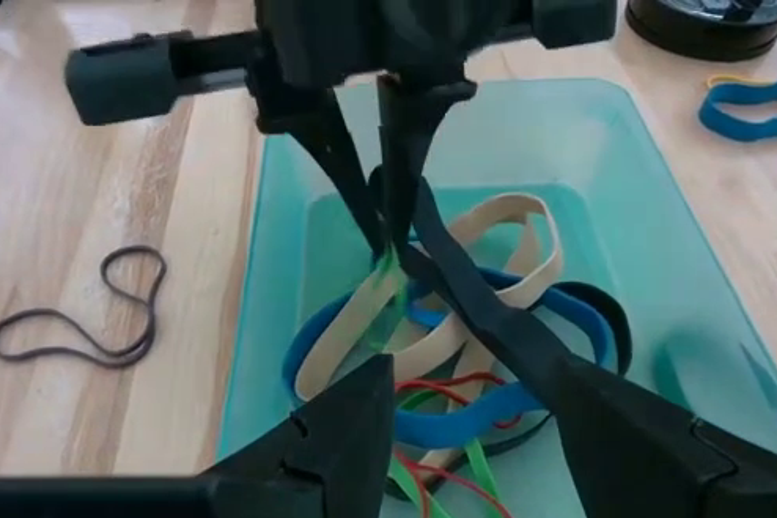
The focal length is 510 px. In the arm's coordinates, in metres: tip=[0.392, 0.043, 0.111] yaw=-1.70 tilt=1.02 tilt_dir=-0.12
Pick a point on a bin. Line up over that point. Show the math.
Bin: at (669, 252)
Spot straight below the gripper: (452, 515)
Error right in the picture ≈ 0.125 m
Error up in the picture ≈ 0.137 m
Picture right, in the arm's axes = (cos(yaw), sin(yaw)) = (cos(-1.70), sin(-1.70)) = (-0.129, -0.992)
Picture up, in the arm's axes = (-sin(yaw), cos(yaw)) = (0.992, -0.129)
Move = error right × picture right + error up × picture up = 0.125 × (-0.129, -0.992) + 0.137 × (0.992, -0.129) = (0.120, -0.142) m
Goal = tip + move = (0.392, 0.043) + (0.120, -0.142) = (0.512, -0.099) m
Length of the move = √(0.120² + (-0.142)²) = 0.186 m
Already lined up (within 0.02 m)? 0.186 ≥ 0.02, so no
